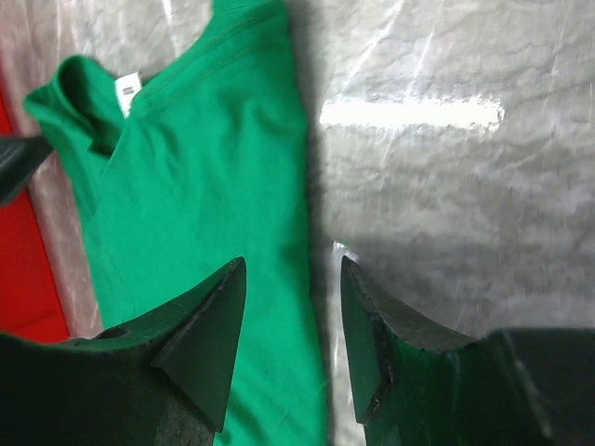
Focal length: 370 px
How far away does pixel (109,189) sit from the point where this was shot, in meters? That's 0.242 m.
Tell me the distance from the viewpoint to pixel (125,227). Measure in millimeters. It's 252 mm away.
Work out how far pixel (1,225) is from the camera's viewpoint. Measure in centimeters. Roughly 40.0 cm.
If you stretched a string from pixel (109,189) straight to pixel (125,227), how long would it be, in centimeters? roughly 2.8 cm
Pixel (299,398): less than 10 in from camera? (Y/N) Y
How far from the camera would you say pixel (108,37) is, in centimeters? Depth: 22.6 cm.
